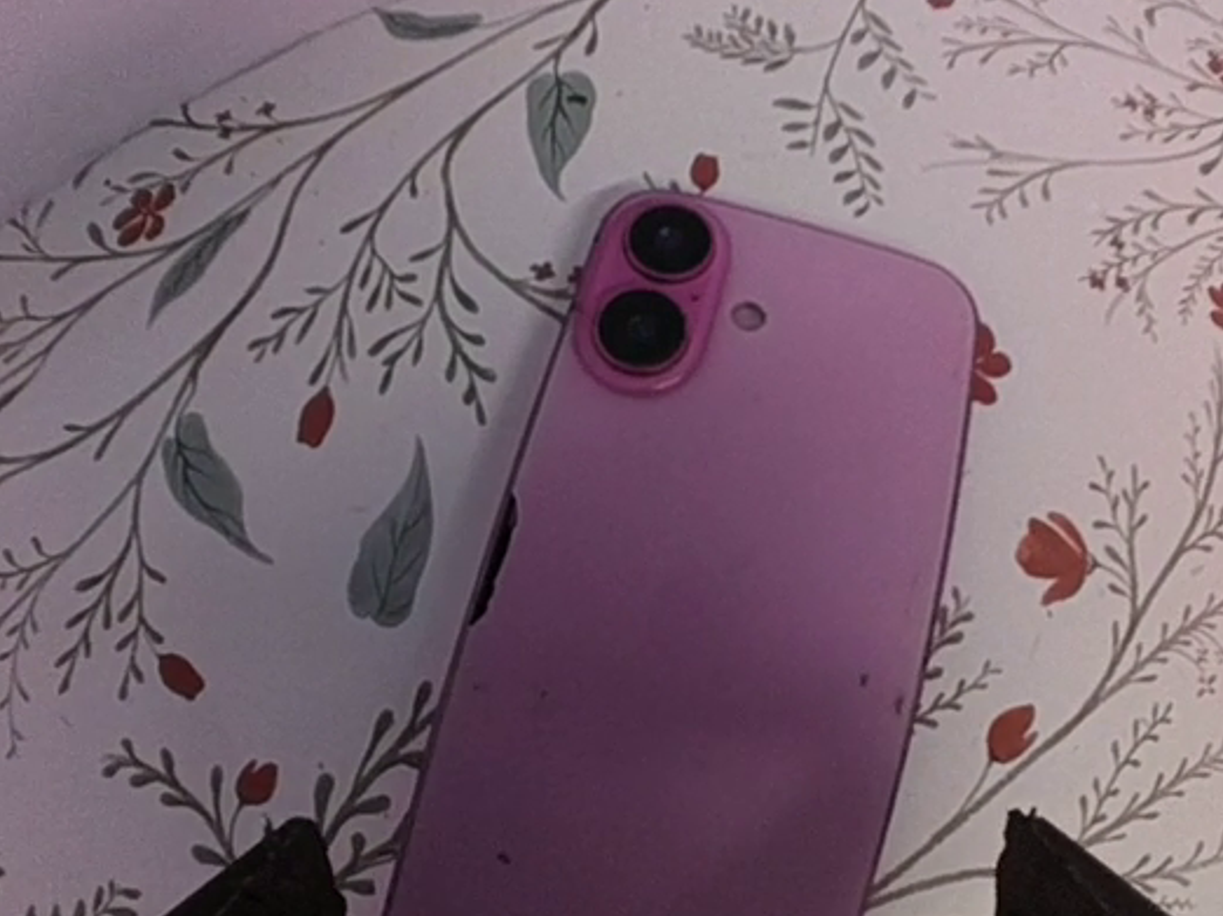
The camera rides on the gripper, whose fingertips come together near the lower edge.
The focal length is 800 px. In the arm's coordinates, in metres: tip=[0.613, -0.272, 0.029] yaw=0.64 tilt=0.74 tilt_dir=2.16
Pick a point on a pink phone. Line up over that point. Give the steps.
Pink phone: at (657, 795)
Spot straight below the gripper: (660, 850)
Gap right in the image: about 0.000 m
Gap up in the image: about 0.009 m
Image right, in the arm's axes = (cos(yaw), sin(yaw)) = (cos(0.64), sin(0.64)) = (0.802, 0.597)
Image up, in the arm's axes = (-sin(yaw), cos(yaw)) = (-0.597, 0.802)
Move = gap right * image right + gap up * image up = 0.000 * (0.802, 0.597) + 0.009 * (-0.597, 0.802) = (-0.005, 0.007) m
Target = tip + move = (0.613, -0.272) + (-0.005, 0.007) = (0.608, -0.265) m
Length of the move = sqrt((-0.005)^2 + 0.007^2) = 0.009 m
Lined up before the move (within 0.02 m)? 0.009 < 0.02, so yes
